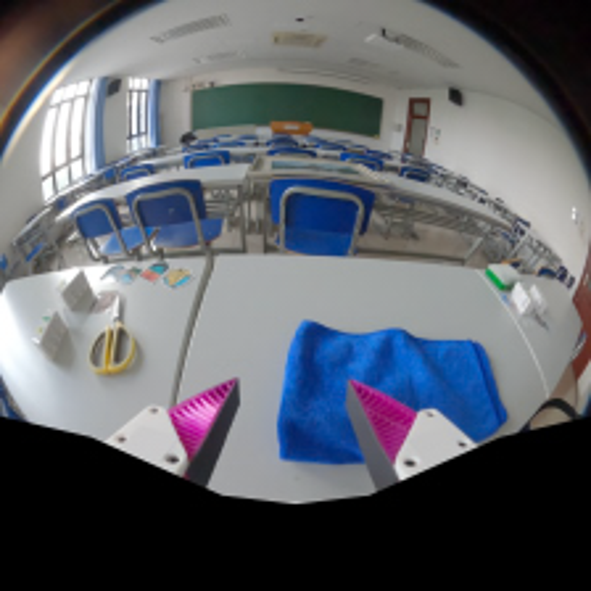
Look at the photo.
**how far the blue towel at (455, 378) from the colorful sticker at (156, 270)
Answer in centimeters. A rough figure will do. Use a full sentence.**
The straight-line distance between the blue towel at (455, 378) and the colorful sticker at (156, 270) is 49cm.

